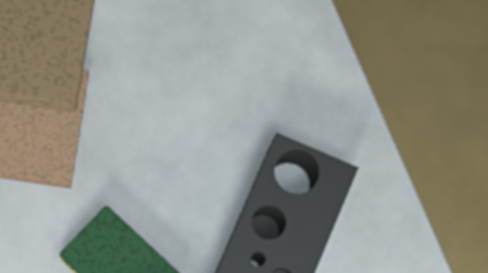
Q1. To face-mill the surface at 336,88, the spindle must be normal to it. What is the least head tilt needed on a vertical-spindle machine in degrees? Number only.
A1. 0

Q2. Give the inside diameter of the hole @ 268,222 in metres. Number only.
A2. 0.027

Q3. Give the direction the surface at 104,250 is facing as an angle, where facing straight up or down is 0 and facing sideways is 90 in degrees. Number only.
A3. 0

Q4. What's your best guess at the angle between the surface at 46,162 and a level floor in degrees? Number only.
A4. 0

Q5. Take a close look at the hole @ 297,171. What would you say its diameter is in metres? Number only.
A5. 0.035

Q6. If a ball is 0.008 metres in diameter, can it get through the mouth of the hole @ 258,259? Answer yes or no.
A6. Yes

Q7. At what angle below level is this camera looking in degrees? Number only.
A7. 76

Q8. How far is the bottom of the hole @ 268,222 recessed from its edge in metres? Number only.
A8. 0.047

